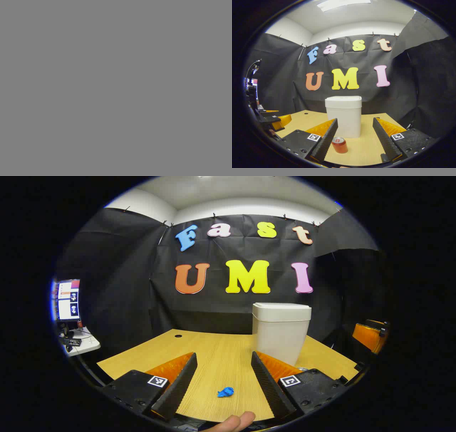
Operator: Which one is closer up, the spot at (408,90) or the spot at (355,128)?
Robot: the spot at (355,128)
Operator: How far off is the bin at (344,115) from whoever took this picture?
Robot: 0.346 metres
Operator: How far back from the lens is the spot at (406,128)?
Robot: 0.553 metres
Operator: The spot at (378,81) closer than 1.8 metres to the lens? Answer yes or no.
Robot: yes
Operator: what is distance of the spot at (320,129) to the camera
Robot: 0.093 metres
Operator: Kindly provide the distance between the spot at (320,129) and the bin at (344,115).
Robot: 0.274 metres
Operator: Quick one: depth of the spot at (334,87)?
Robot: 0.965 metres
